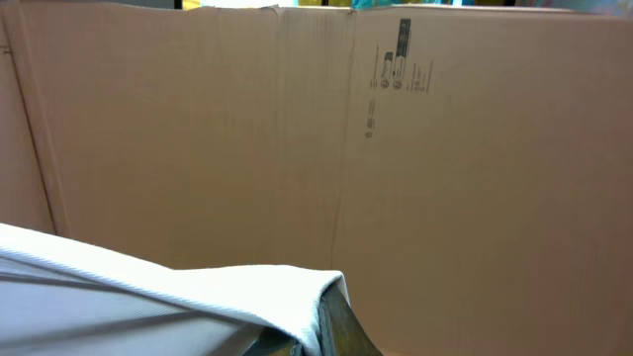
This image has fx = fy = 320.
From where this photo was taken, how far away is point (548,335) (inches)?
26.8 in.

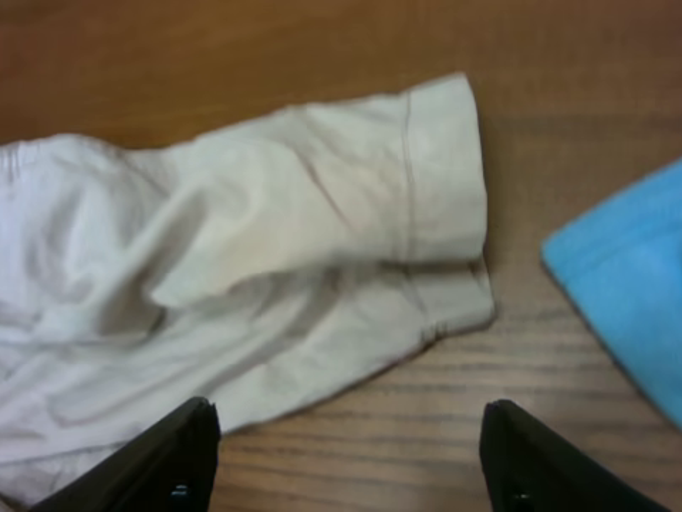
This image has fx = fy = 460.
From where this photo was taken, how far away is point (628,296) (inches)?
6.8 in.

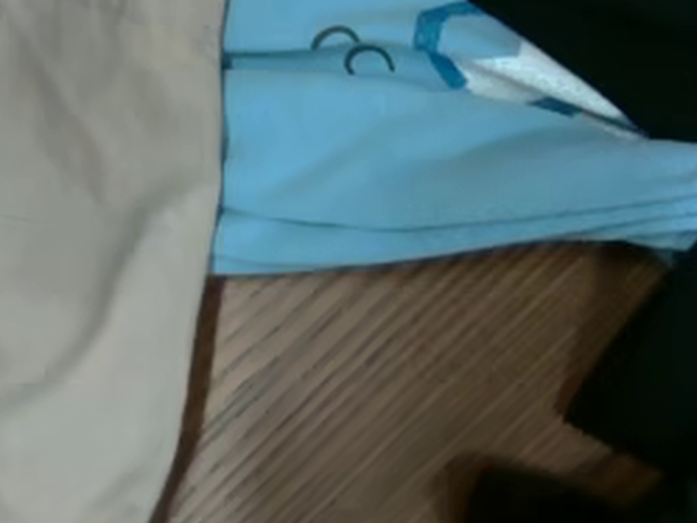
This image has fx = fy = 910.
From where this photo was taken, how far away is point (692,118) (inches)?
10.6 in.

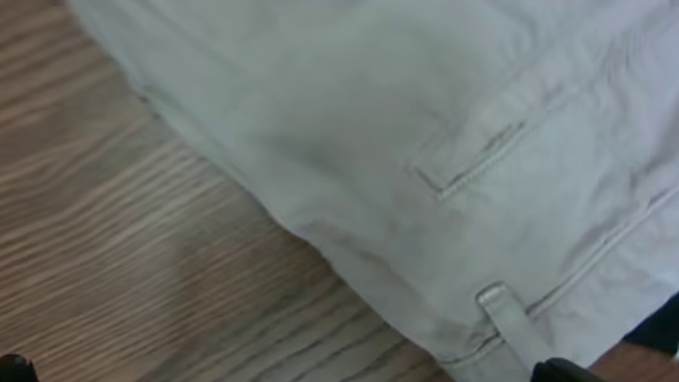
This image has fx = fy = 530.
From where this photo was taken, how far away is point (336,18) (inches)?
8.5 in.

